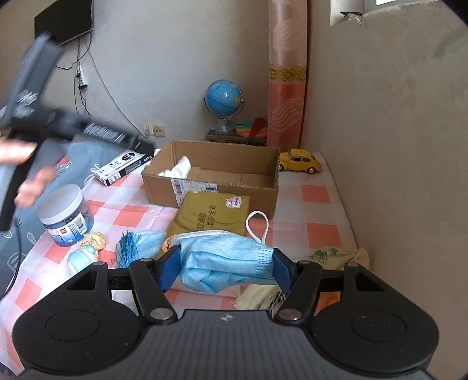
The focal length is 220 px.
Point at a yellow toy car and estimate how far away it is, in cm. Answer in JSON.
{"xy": [300, 161], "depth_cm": 45.7}
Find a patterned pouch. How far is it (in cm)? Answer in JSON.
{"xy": [336, 254], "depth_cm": 25.2}
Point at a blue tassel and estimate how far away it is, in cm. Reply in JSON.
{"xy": [129, 248], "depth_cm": 26.7}
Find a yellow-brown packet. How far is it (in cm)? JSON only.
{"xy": [213, 213], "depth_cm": 27.8}
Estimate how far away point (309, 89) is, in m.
0.712
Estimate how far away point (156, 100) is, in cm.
126.2
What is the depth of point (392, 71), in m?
0.186
